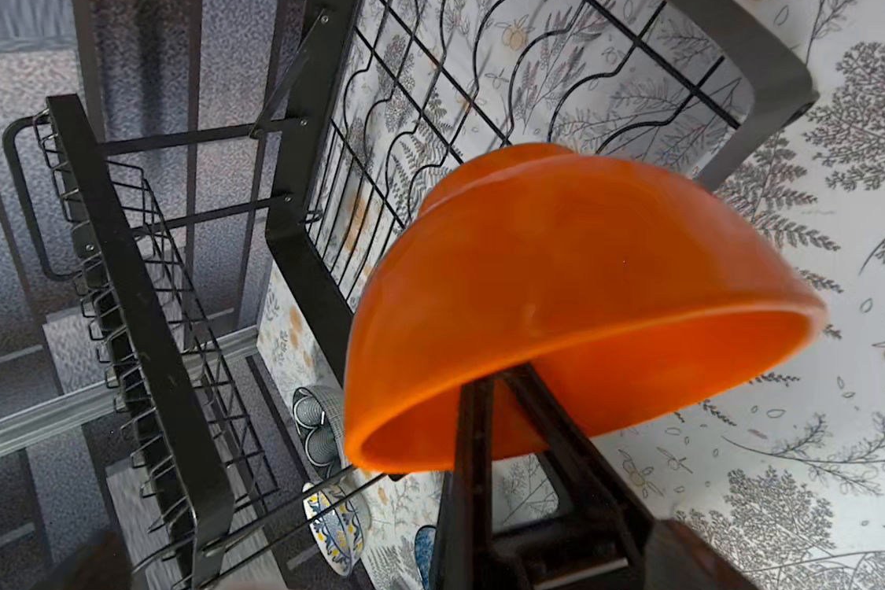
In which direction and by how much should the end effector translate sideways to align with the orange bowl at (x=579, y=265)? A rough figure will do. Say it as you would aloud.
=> right four centimetres
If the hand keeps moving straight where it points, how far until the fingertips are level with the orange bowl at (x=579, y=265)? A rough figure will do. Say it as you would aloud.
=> three centimetres
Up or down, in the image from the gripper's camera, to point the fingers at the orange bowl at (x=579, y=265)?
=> up
